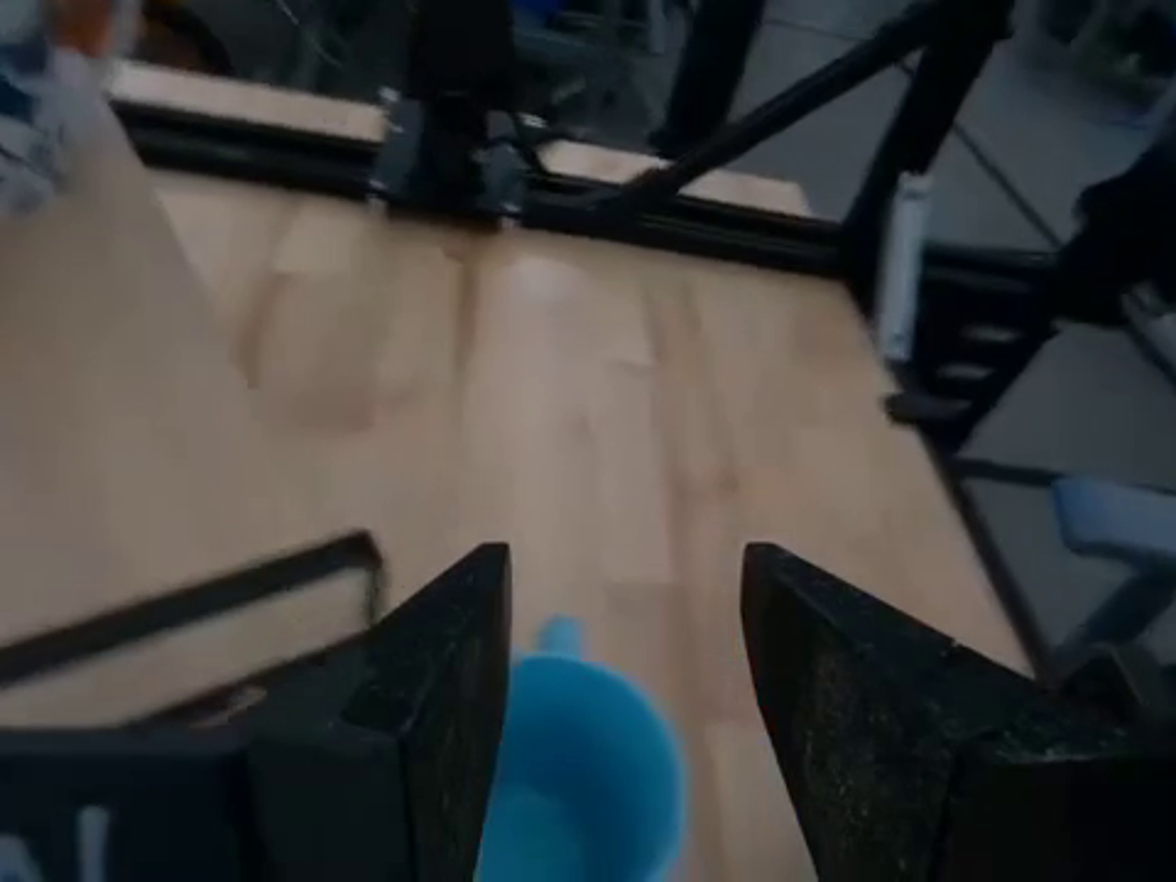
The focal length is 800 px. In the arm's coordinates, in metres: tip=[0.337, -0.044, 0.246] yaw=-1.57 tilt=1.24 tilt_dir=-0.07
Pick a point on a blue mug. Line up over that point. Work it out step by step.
Blue mug: at (586, 772)
Spot straight below the gripper: below the image
Offset right in the image: about 0.038 m
Offset up in the image: about 0.083 m
Image right, in the arm's axes = (cos(yaw), sin(yaw)) = (cos(-1.57), sin(-1.57)) = (0.001, -1.000)
Image up, in the arm's axes = (-sin(yaw), cos(yaw)) = (1.000, 0.001)
Move = offset right * image right + offset up * image up = 0.038 * (0.001, -1.000) + 0.083 * (1.000, 0.001) = (0.083, -0.038) m
Goal = tip + move = (0.337, -0.044) + (0.083, -0.038) = (0.420, -0.082) m
Distance to move = sqrt(0.083^2 + (-0.038)^2) = 0.091 m
Lined up before moving (within 0.02 m)? 0.091 >= 0.02, so no
